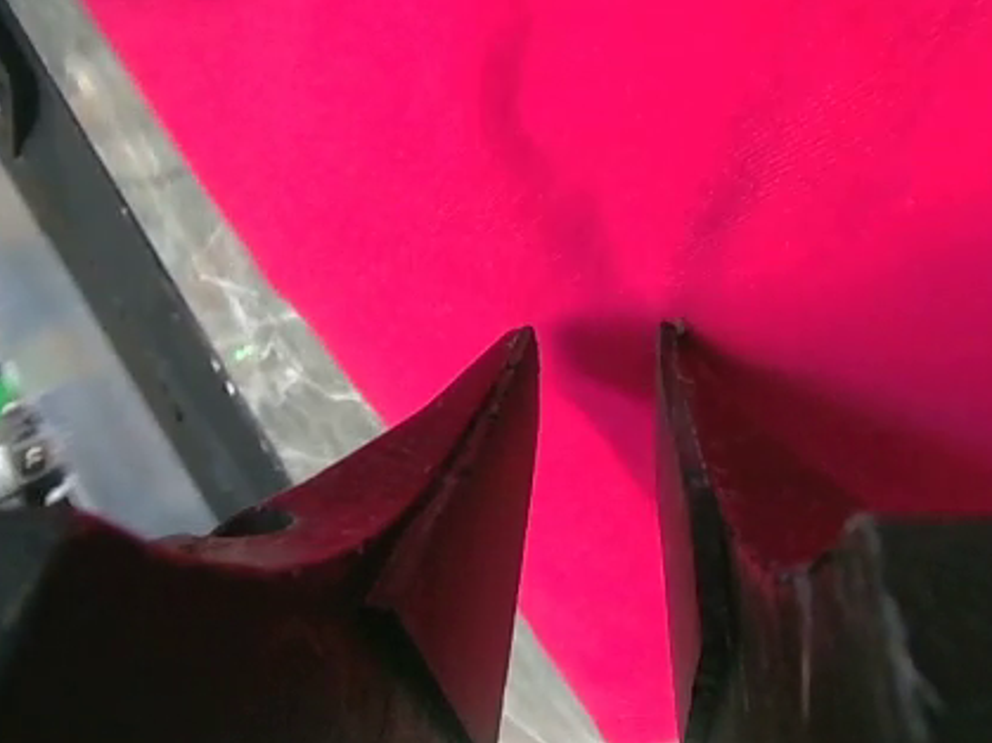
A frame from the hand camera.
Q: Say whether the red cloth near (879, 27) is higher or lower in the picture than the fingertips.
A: higher
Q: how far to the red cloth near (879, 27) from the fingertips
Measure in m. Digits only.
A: 0.068
